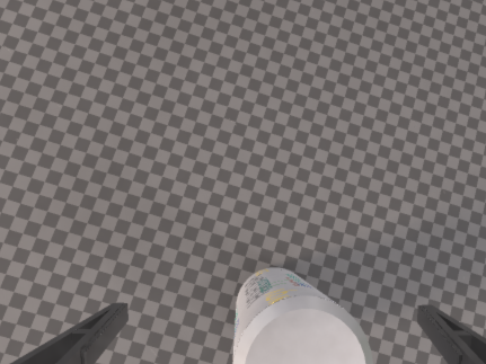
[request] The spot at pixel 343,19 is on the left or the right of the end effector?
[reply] right
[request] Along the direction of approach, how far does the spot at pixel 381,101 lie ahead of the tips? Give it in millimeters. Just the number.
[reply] 179
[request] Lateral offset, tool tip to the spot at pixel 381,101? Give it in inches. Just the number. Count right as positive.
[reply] 3.4
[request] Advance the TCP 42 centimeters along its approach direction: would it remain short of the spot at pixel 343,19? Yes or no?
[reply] no
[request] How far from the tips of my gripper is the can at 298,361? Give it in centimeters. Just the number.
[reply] 2.2
